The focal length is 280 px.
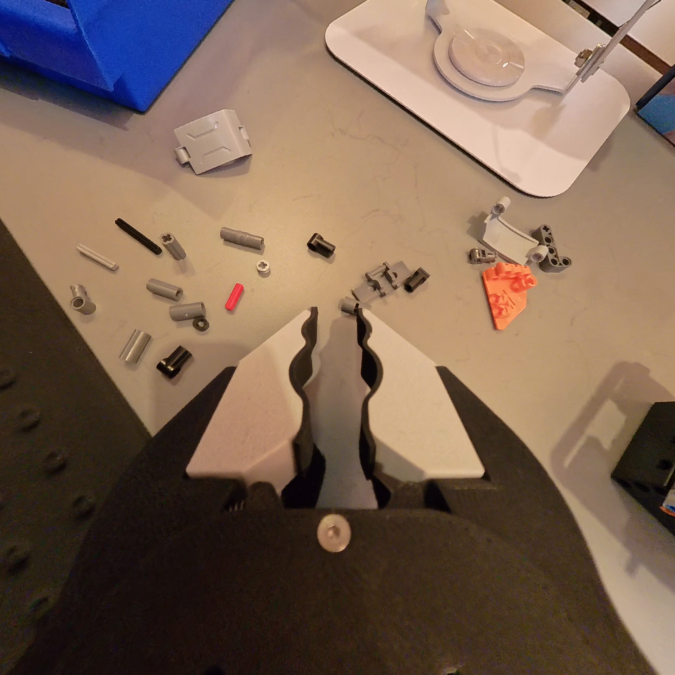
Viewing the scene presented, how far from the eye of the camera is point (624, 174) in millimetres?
219

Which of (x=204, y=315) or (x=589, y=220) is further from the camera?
(x=589, y=220)

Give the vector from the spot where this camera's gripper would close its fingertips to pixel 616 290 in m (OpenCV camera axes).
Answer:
(0.184, -0.016, 0.035)

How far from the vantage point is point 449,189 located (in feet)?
0.650

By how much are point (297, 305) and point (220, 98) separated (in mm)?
166

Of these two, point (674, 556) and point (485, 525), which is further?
point (674, 556)

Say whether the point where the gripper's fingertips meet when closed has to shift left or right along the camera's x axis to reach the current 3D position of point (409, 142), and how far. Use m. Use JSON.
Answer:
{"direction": "right", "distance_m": 0.052}

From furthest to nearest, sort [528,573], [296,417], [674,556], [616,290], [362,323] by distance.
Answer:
[616,290] → [674,556] → [362,323] → [296,417] → [528,573]

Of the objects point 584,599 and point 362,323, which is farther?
point 362,323

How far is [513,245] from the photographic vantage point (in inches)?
7.34

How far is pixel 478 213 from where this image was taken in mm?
194

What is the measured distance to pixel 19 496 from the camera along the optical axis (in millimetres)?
108

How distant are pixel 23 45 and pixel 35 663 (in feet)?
0.855

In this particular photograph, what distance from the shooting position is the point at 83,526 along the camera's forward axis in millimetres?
108

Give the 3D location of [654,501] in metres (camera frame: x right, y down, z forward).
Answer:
(0.155, 0.080, 0.139)

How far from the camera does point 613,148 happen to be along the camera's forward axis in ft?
0.740

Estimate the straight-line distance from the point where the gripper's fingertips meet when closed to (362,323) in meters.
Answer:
0.034

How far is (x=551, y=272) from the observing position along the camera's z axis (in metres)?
0.186

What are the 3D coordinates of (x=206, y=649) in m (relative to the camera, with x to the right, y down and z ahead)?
(-0.017, 0.042, 0.038)

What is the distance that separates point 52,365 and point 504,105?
33.7 cm

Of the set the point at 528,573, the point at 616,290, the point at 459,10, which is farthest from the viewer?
the point at 459,10

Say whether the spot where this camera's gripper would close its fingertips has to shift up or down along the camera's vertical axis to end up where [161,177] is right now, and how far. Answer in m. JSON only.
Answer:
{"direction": "up", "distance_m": 0.086}

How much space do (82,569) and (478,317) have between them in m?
0.186

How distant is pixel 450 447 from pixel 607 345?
6.96 inches

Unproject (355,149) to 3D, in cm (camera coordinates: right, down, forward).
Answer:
(1.3, -13.3, 20.0)

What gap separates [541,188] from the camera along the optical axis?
202mm

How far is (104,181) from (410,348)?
0.683 feet
